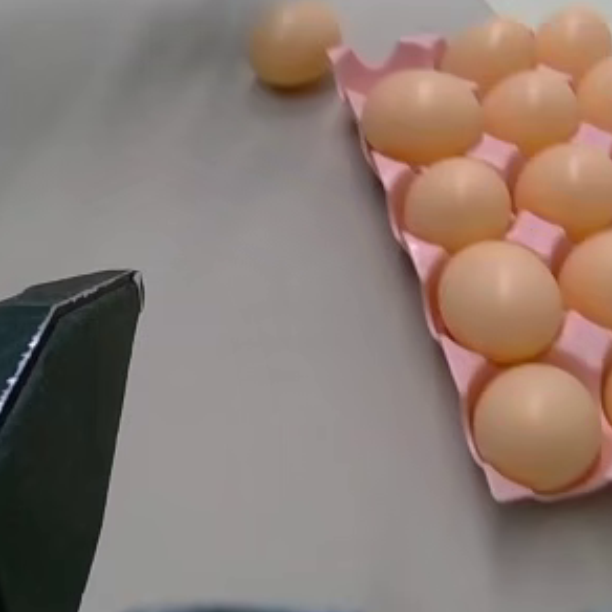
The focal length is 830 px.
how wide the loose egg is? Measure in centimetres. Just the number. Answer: 4.1
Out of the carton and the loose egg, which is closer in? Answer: carton
